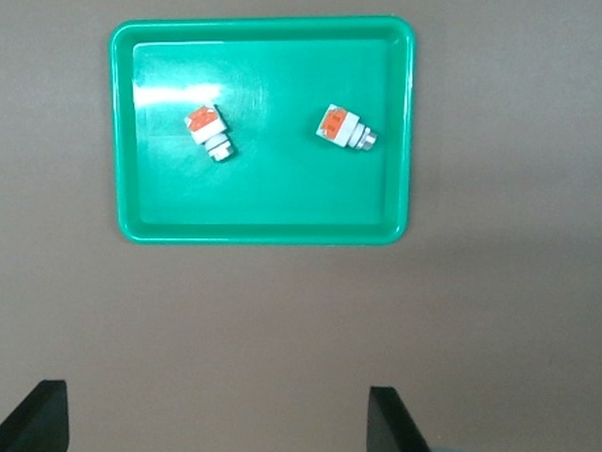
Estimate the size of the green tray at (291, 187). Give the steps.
Real size ≈ 33.5 cm
Edges: (115, 130), (410, 130)
Size in pixels = 410 - 115 = 295 px
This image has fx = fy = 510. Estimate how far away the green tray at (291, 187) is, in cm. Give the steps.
Distance = focal length × real size / size in pixels = 510 × 33.5 / 295 = 57.9 cm
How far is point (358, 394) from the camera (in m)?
0.655
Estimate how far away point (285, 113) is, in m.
0.595
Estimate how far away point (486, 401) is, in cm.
64.9
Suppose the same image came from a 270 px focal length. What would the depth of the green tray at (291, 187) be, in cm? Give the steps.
Distance = focal length × real size / size in pixels = 270 × 33.5 / 295 = 30.7 cm
